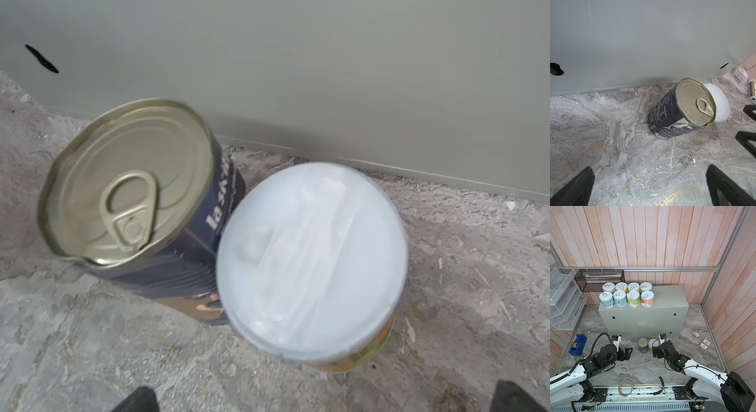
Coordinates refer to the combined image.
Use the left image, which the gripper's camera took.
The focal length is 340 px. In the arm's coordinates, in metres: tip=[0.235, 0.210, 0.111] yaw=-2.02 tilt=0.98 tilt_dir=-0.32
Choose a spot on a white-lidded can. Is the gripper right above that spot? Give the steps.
White-lidded can: pixel (311, 261)
Spot straight below the gripper: (350, 406)
Error right in the image ≈ -0.003 m
Error up in the image ≈ 0.044 m
Image right, in the arm's axes = (cos(yaw), sin(yaw)) = (cos(-2.02), sin(-2.02)) = (-0.434, -0.901)
Image up, in the arm's axes = (-sin(yaw), cos(yaw)) = (0.901, -0.434)
Move = error right × image right + error up × image up = -0.003 × (-0.434, -0.901) + 0.044 × (0.901, -0.434) = (0.041, -0.016) m
New position = tip + move = (0.235, 0.210) + (0.041, -0.016) = (0.276, 0.194) m
Distance to move = √(0.041² + (-0.016)²) = 0.044 m
Lined up (within 0.02 m)? 0.044 ≥ 0.02, so no
